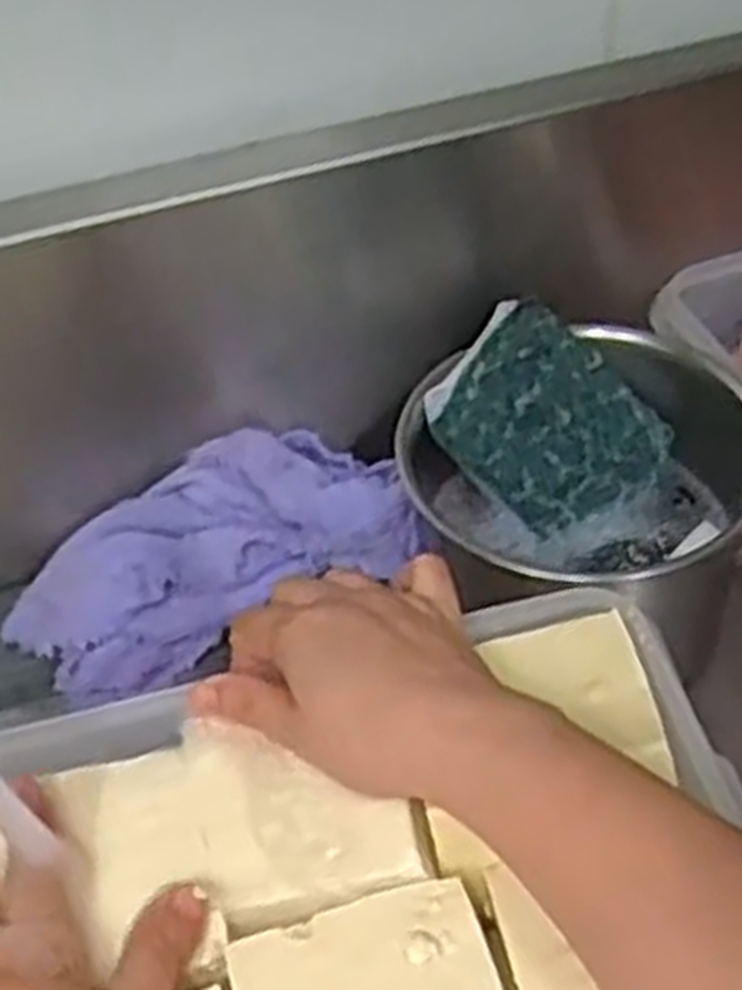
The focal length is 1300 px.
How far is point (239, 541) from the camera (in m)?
0.56
